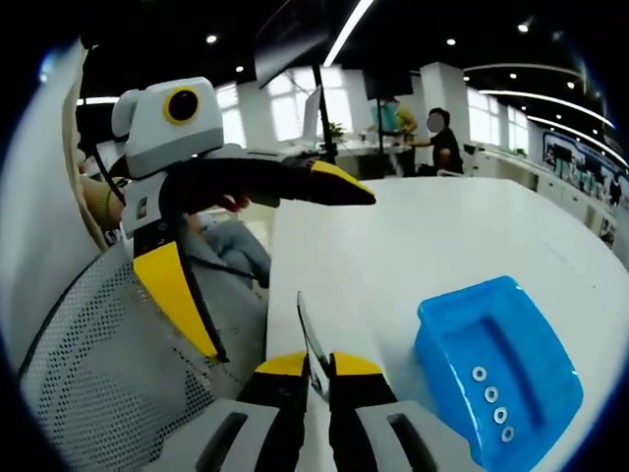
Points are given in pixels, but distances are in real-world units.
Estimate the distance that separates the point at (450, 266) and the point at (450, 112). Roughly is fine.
4.1 m
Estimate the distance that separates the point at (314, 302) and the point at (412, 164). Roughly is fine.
2.3 m
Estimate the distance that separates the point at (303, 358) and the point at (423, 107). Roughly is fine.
5.0 m
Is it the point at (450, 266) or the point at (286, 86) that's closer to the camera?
the point at (450, 266)
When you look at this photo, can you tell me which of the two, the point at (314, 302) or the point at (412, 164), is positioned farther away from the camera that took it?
the point at (412, 164)
